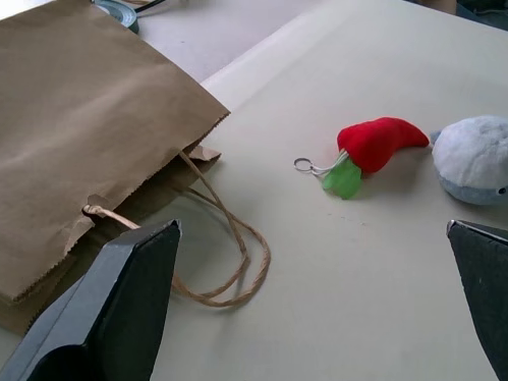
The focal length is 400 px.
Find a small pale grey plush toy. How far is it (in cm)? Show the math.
Position in the image: (486, 153)
Edge pixels: (480, 116), (492, 204)
Apparent span = sqrt((492 - 480)^2 + (204 - 116)^2) = 89 px
True span ≈ 6.9 cm
Distance from the camera = focal length * true span / apparent span = 400 * 6.9 / 89 = 31.0 cm
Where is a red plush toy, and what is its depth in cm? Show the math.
Position in the image: (369, 143)
Edge pixels: (349, 126), (378, 169)
Apparent span = sqrt((378 - 349)^2 + (169 - 126)^2) = 52 px
True span ≈ 4.2 cm
Distance from the camera = focal length * true span / apparent span = 400 * 4.2 / 52 = 32.3 cm
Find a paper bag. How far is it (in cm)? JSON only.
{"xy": [74, 110], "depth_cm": 26.9}
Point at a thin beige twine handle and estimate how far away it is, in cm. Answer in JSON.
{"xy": [206, 298], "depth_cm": 24.8}
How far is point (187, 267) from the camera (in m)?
0.26
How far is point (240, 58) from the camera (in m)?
0.46
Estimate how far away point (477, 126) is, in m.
0.30
